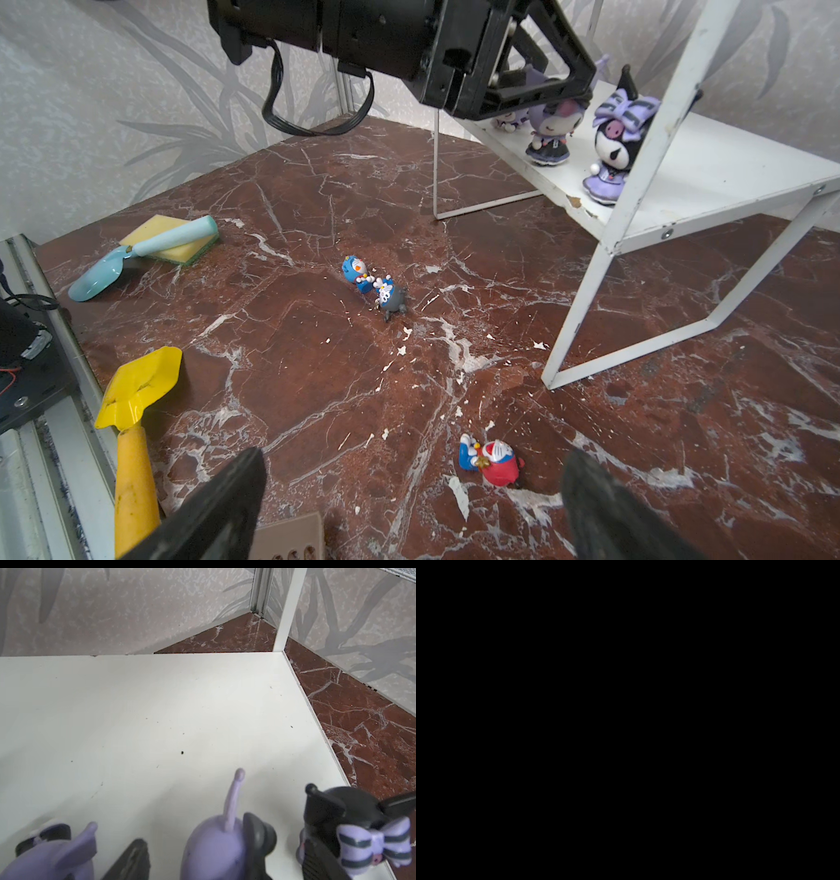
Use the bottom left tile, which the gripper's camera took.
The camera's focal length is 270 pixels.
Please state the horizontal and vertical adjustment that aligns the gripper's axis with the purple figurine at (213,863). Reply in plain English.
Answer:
Needs 0.4 cm to the left and 0.1 cm down to point at the purple figurine at (213,863).
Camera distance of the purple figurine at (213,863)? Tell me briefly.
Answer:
About 9.3 cm from the camera.
